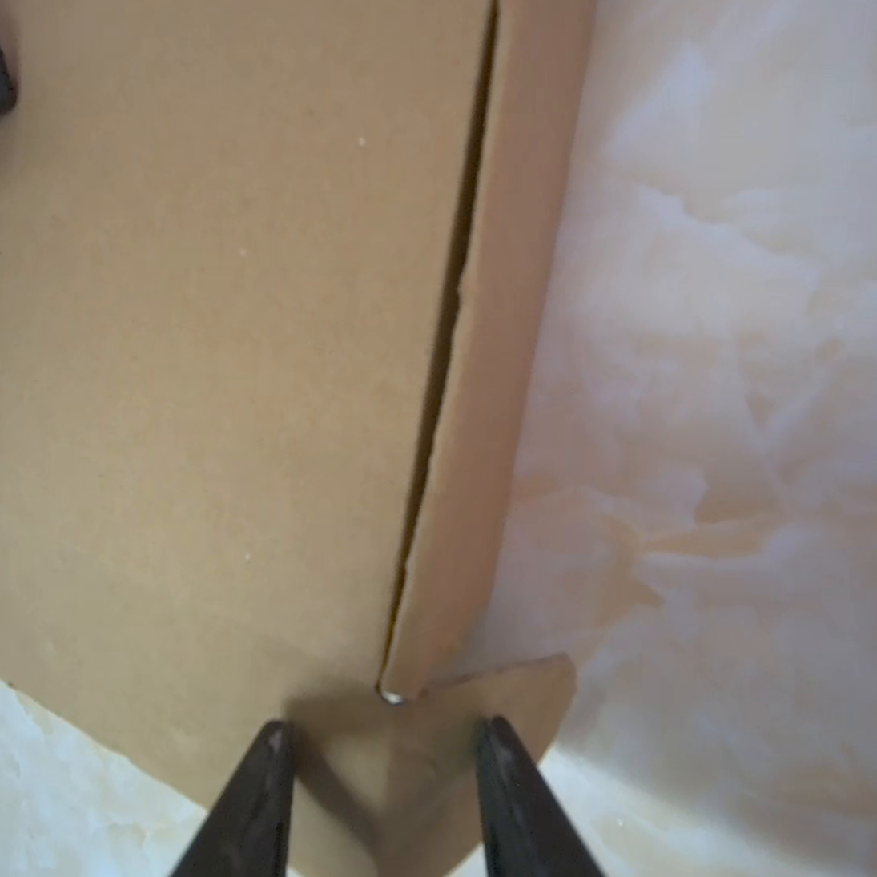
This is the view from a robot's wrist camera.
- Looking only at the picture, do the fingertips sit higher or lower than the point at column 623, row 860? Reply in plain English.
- In the picture, the fingertips appear higher than the point at column 623, row 860.
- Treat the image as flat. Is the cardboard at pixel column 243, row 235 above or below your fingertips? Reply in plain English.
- The cardboard at pixel column 243, row 235 appears above the fingertips in the image.
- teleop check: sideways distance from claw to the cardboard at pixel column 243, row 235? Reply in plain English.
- 2.3 cm to the left to line up with the cardboard.
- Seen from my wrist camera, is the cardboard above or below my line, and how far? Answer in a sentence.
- Offset is 7.5 cm up.
